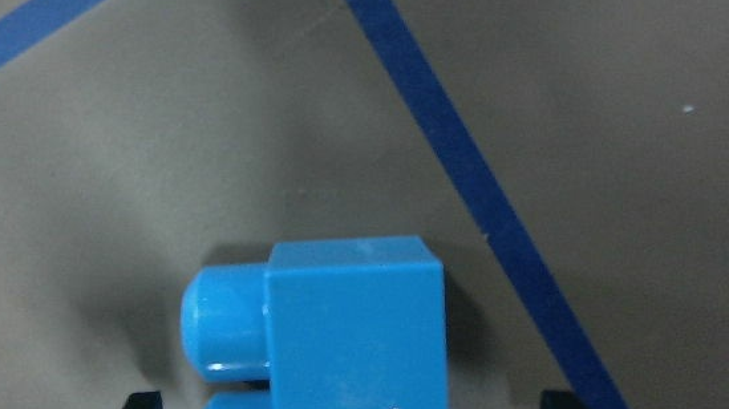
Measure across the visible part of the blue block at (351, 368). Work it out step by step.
True span ~ 5.5 cm
Edges: (200, 373), (445, 366)
Span in pixels = sqrt((445 - 200)**2 + (373 - 366)**2) = 245 px
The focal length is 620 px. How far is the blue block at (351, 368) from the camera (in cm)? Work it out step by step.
Distance = focal length * true span / span in pixels = 620 * 5.5 / 245 = 13.9 cm
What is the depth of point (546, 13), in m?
0.153
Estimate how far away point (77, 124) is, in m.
0.158
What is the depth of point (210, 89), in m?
0.156
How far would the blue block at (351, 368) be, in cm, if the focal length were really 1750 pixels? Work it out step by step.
Distance = focal length * true span / span in pixels = 1750 * 5.5 / 245 = 39.3 cm
